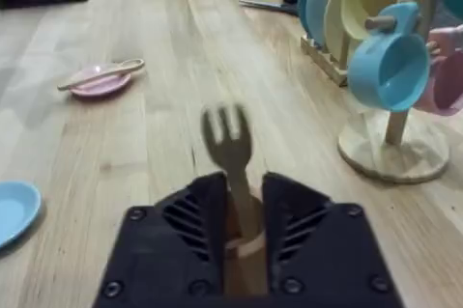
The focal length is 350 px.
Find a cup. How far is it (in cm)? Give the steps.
Pixel: (390, 62)
Opposite edges: (357, 47), (429, 62)
Apparent size = √((429 - 357)² + (62 - 47)²) = 74 px
Physical size ≈ 5.5 cm
Distance = focal length × physical size / apparent size = 350 × 5.5 / 74 = 26.0 cm
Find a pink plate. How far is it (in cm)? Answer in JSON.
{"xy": [110, 83], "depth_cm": 45.5}
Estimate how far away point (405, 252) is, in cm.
25.4
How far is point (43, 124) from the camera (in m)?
0.40
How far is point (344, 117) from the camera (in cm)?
38.0
